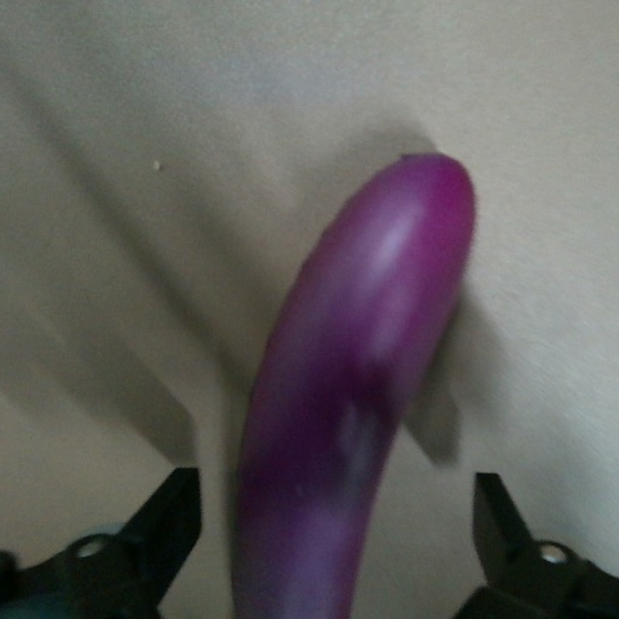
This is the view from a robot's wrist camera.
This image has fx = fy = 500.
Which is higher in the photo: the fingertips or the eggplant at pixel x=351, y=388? The eggplant at pixel x=351, y=388.
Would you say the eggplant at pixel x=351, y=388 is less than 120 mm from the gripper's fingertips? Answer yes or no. Yes.
